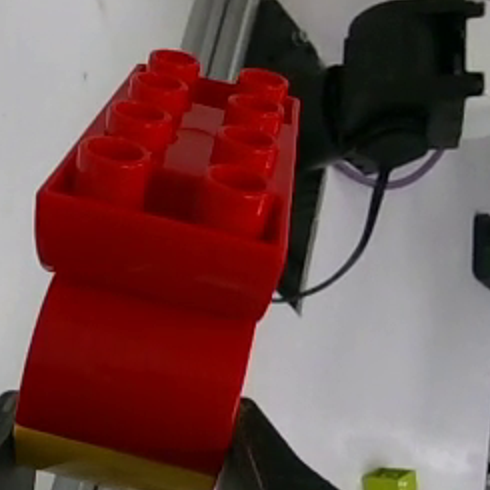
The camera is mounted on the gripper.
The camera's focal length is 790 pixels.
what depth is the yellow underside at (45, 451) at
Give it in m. 0.121
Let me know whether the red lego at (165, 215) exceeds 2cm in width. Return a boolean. true
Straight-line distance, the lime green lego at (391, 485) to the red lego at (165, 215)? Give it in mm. 560
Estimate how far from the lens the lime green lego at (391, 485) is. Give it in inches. 24.4
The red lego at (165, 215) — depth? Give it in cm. 11.2
